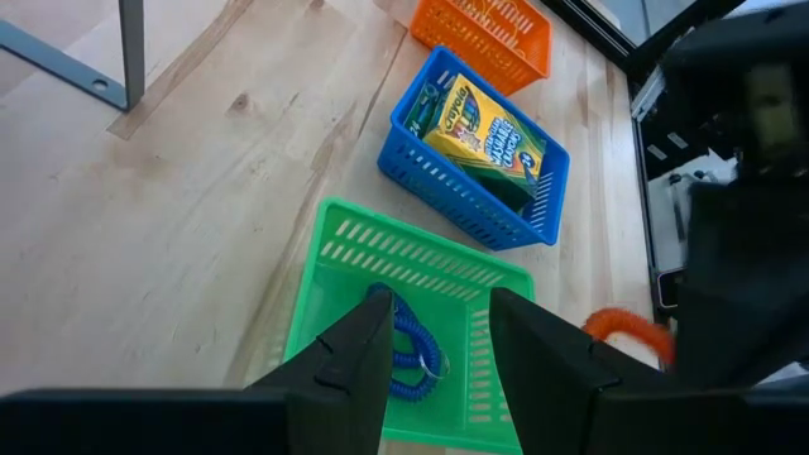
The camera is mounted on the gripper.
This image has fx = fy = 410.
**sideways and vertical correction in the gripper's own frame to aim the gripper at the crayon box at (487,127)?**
right by 5.0 cm; up by 2.3 cm

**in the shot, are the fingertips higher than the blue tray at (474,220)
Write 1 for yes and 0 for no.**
0

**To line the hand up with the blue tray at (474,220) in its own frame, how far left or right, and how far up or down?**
right by 4.0 cm; down by 4.3 cm

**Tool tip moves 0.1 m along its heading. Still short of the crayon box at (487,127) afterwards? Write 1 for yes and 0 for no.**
1

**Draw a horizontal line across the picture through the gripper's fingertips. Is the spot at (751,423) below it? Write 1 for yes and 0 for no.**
1

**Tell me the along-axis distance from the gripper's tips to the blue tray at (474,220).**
roughly 20.0 cm

